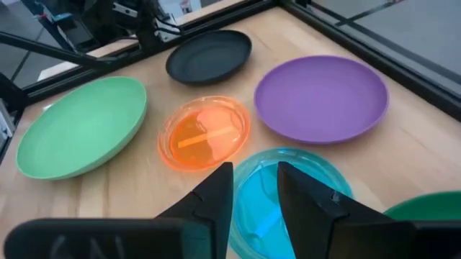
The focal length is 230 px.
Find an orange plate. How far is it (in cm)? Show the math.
Position in the image: (204, 134)
Endpoints: (164, 159), (243, 106)
Apparent span = sqrt((243 - 164)^2 + (159 - 106)^2) = 95 px
Actual span ≈ 16.2 cm
Depth = focal length * actual span / apparent span = 230 * 16.2 / 95 = 39.2 cm
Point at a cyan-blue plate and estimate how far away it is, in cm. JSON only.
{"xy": [258, 238], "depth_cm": 26.7}
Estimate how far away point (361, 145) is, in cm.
31.4
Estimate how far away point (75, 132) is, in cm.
47.3
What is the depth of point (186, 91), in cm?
48.6
